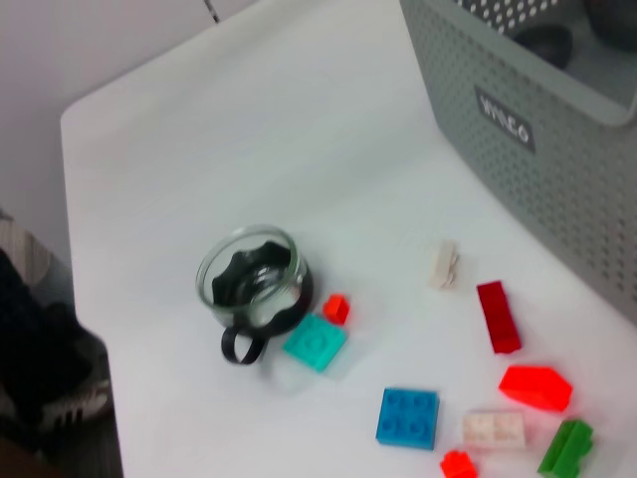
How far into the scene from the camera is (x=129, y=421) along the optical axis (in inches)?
16.84

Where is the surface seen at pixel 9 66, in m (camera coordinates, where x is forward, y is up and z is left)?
(0.722, 0.209, 0.374)

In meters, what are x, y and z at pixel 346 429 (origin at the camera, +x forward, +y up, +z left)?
(0.361, -0.112, -0.013)

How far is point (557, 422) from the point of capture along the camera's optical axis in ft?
1.052

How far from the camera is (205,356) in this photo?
0.439 metres

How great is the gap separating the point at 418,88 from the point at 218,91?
0.798 feet

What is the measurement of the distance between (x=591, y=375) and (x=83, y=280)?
16.79 inches

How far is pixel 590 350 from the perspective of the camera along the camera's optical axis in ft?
1.109

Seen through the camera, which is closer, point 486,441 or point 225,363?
point 486,441

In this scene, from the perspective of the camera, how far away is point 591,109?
0.238 m

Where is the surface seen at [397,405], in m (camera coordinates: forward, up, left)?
(0.349, -0.094, -0.042)

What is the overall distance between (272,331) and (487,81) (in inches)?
8.18

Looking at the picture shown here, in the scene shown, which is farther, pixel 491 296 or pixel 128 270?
pixel 128 270

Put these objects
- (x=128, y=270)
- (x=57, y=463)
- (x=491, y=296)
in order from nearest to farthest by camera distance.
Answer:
(x=491, y=296), (x=128, y=270), (x=57, y=463)

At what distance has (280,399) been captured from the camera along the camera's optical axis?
1.285 ft

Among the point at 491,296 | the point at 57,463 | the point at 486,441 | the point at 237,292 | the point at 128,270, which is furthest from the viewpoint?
the point at 57,463

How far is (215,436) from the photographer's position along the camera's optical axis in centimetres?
39.2

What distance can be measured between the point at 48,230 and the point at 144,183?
360 millimetres

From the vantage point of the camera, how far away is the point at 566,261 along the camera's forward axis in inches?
14.15

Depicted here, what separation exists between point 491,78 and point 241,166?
0.985 ft

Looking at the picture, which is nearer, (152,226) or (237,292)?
(237,292)

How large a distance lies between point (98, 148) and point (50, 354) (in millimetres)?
792

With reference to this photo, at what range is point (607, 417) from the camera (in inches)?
12.32
